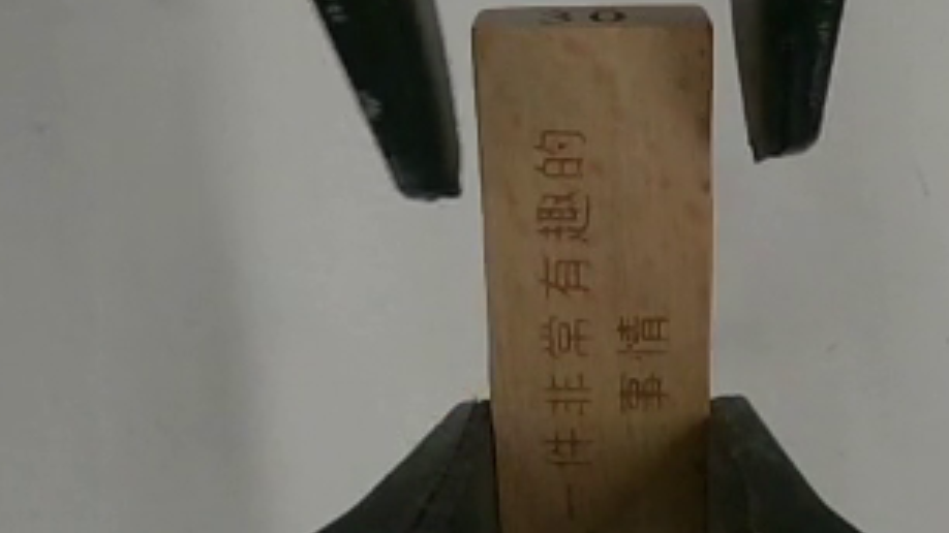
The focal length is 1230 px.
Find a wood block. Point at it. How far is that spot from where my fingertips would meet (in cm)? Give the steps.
Where the fingertips would meet: at (608, 431), depth ≈ 14.9 cm
Wood block: at (593, 94), depth ≈ 12.7 cm
Ahead = object depth − fingertip depth = 12.7 − 14.9 = -2.2 cm
Right of the fingertips ≈ -0.1 cm
Down from the fingertips ≈ -3.8 cm
Total distance = √(ahead² + right² + down²) = √((-2.2)² + (-0.1)² + (-3.8)²) = 4.4 cm
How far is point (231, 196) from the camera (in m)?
0.402
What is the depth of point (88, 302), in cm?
37.7
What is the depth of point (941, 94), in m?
0.489
